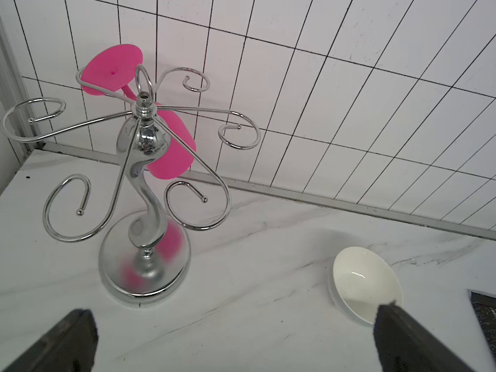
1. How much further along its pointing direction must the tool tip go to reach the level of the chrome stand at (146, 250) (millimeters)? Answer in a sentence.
Looking down the gripper's axis, the fingertips are behind the chrome stand at (146, 250) by 282 mm.
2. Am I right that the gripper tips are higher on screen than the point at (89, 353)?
Yes.
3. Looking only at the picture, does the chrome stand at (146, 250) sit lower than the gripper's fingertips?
No.
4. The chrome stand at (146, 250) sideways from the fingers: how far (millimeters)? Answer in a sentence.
In the left-right direction, the chrome stand at (146, 250) is displaced from the claw by 120 mm left.
